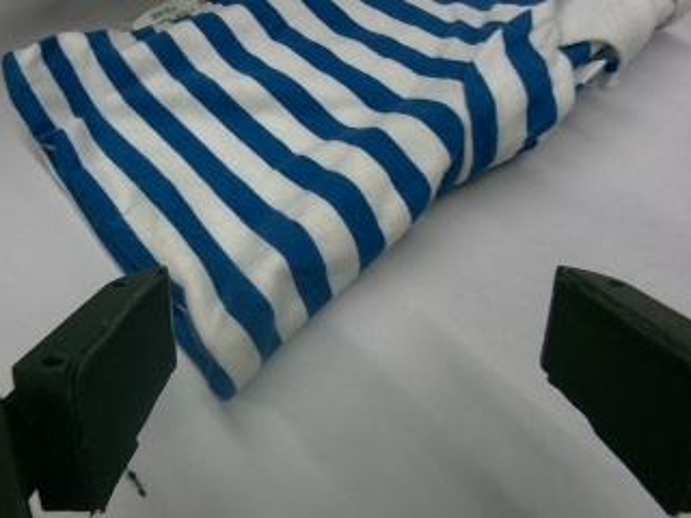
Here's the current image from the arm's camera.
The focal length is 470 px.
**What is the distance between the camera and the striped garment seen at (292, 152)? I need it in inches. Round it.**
6

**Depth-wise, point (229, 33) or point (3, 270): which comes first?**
point (3, 270)

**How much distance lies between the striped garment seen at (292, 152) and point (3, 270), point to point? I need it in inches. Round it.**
4

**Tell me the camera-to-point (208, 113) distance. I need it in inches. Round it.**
6

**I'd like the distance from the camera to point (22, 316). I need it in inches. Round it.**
5

